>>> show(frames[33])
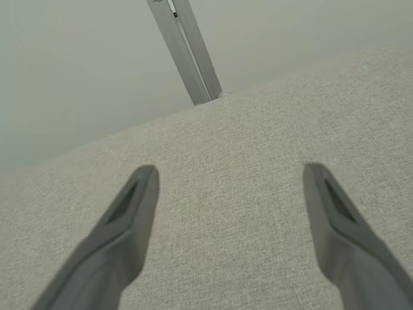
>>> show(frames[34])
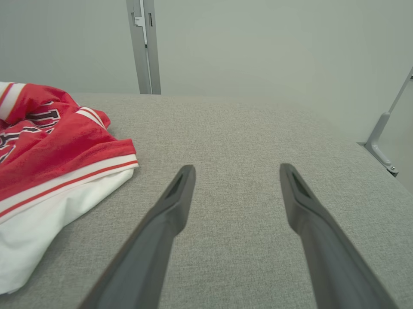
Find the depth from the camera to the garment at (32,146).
approximately 22.4 cm
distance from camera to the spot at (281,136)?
approximately 35.1 cm
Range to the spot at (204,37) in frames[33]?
approximately 70.6 cm
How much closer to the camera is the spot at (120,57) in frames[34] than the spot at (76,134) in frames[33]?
13.7 cm
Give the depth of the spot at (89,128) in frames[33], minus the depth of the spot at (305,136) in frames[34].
44.6 cm
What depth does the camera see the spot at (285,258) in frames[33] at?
approximately 24.1 cm
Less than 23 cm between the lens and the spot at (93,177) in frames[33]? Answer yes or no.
no
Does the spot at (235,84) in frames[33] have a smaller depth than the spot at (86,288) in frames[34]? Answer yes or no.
no
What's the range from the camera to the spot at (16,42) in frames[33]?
approximately 70.6 cm
